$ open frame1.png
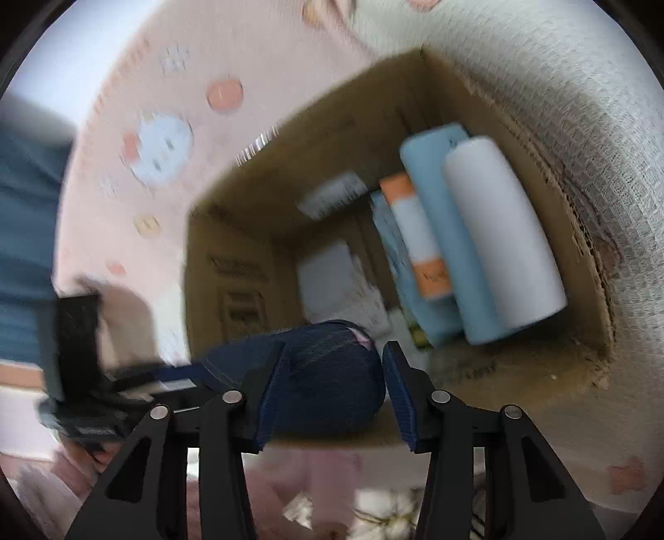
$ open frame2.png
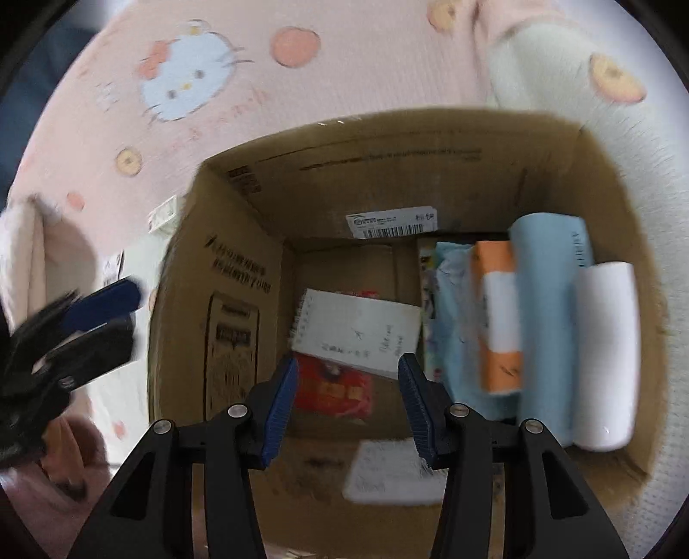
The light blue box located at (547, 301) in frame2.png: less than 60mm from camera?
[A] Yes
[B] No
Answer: [B]
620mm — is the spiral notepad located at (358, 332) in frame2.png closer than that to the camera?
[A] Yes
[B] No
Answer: [A]
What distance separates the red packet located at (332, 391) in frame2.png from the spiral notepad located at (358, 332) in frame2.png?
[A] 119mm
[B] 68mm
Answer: [B]
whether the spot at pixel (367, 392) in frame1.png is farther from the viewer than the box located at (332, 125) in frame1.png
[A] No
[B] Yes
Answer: [A]
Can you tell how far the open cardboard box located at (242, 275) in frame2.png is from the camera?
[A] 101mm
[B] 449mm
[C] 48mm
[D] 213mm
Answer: [D]
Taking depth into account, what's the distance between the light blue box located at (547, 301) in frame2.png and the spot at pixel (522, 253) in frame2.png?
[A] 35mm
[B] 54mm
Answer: [A]
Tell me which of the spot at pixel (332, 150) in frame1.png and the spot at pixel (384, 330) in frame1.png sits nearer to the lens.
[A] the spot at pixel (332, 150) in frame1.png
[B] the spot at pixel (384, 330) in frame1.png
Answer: [A]
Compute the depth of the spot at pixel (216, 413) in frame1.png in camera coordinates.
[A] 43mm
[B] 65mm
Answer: [B]
